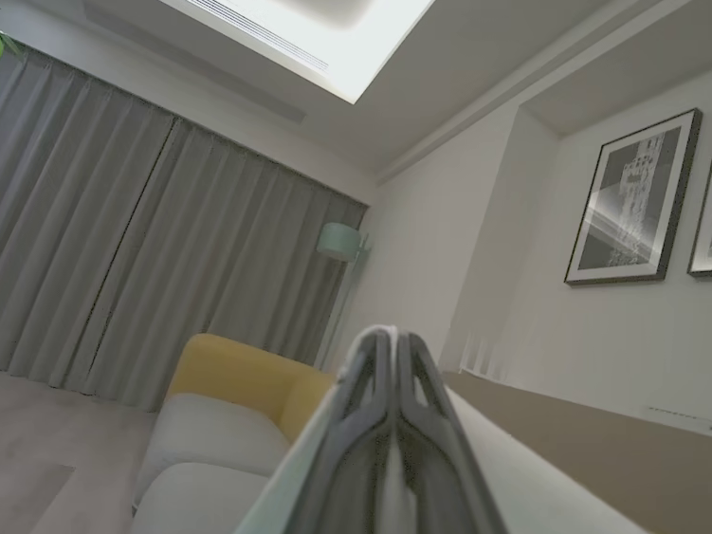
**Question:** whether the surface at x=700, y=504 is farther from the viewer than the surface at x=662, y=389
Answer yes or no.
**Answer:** No.

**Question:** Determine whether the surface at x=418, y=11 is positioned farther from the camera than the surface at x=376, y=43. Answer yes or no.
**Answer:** No.

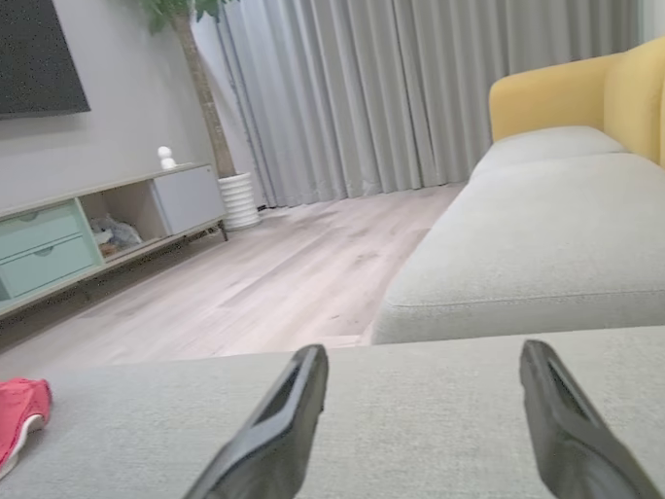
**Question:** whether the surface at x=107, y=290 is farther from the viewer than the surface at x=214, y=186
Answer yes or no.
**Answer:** No.

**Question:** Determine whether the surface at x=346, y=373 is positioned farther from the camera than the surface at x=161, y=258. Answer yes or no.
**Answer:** No.

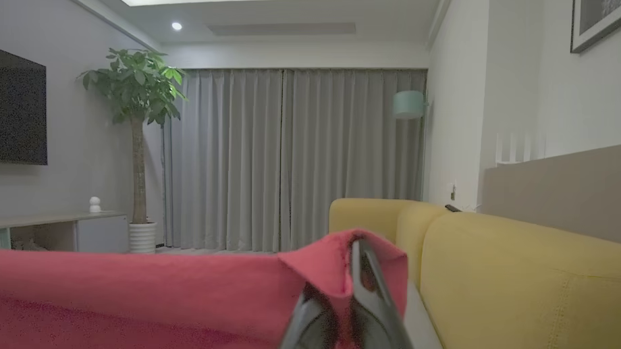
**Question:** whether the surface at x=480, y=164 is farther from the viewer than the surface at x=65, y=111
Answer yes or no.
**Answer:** No.

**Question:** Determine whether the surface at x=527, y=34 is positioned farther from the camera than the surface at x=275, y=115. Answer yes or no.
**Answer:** No.

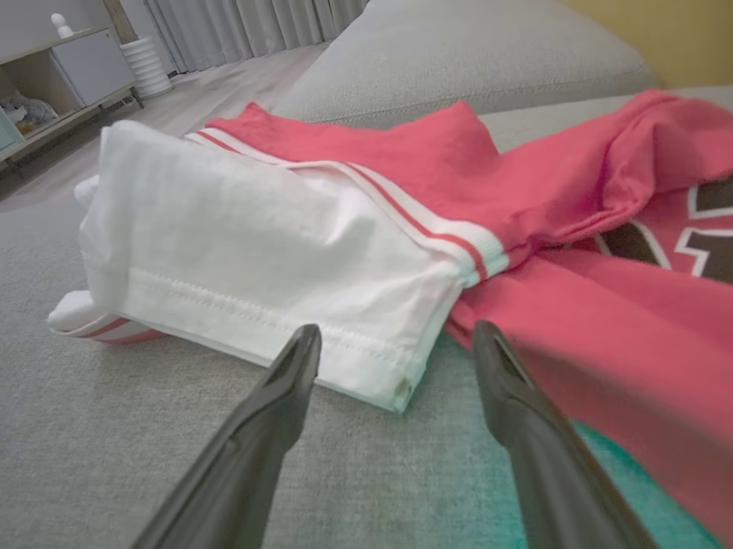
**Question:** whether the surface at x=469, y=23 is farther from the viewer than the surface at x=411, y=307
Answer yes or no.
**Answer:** Yes.

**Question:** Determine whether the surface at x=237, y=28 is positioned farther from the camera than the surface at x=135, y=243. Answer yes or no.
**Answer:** Yes.

